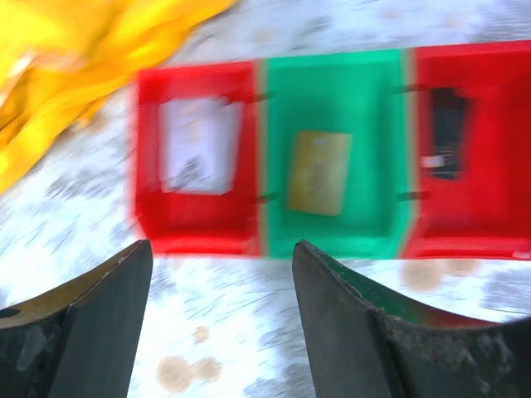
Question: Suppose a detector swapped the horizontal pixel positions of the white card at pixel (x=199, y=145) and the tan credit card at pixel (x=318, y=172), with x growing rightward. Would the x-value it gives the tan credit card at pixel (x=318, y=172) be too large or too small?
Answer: Too small.

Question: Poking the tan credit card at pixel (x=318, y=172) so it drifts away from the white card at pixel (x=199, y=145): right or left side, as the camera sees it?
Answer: Left.

